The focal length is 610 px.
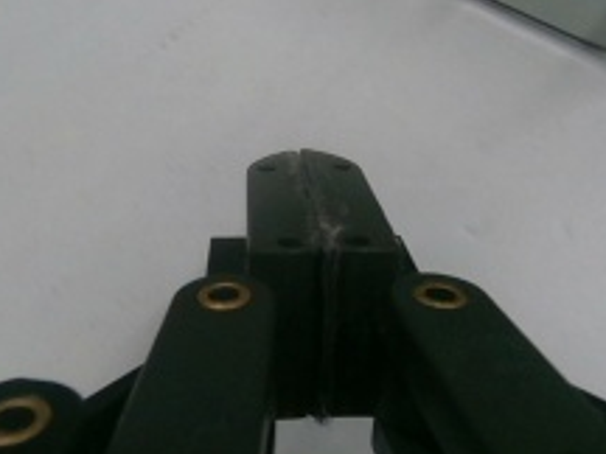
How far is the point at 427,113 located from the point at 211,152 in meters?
0.054

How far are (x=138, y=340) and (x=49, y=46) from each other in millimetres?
98

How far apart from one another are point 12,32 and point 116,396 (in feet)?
0.479

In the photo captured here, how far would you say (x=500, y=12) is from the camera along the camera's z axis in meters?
0.170

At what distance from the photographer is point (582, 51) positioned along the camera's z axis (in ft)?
0.527

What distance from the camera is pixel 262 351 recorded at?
0.069 meters

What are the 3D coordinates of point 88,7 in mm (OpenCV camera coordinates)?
(-65, -66, 180)

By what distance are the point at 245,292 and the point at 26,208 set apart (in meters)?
0.084

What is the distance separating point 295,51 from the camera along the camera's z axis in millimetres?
166

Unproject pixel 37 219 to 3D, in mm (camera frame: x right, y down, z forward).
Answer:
(-62, -2, 138)

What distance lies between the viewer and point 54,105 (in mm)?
158

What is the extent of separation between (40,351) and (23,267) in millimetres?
22

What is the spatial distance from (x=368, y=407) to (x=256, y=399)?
0.036 metres

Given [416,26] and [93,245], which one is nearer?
[93,245]

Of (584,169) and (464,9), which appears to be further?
(464,9)

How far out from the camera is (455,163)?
0.143 metres

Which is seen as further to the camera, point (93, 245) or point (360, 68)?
point (360, 68)

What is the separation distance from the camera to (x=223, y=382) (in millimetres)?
64

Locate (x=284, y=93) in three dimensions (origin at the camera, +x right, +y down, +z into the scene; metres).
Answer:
(-0.005, -0.034, 0.157)

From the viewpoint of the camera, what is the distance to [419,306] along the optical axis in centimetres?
7.9

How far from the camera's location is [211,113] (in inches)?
6.08
